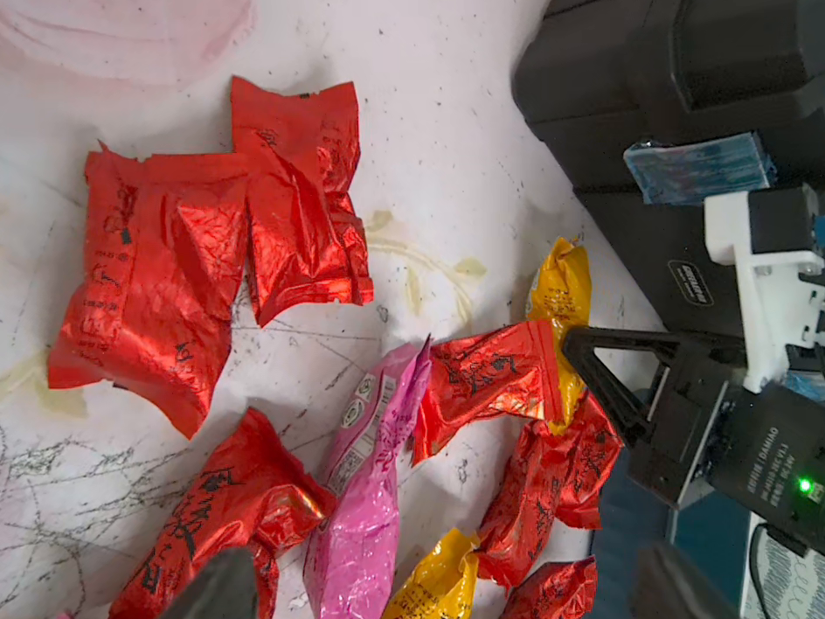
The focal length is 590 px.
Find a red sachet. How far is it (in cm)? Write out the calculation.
Position in the image: (144, 332)
Edge pixels: (85, 271), (233, 299)
Size in the image = √((233 − 85)² + (299 − 271)²) = 151 px
Real size ≈ 5.1 cm
Distance from the camera = focal length × real size ÷ size in the image = 590 × 5.1 ÷ 151 = 19.9 cm
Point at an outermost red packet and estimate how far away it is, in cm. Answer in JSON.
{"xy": [552, 601], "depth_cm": 35.2}
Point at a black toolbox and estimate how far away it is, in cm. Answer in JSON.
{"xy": [710, 30], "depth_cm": 28.5}
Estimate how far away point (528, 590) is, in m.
0.367
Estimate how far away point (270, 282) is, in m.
0.241
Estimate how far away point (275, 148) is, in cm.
24.0
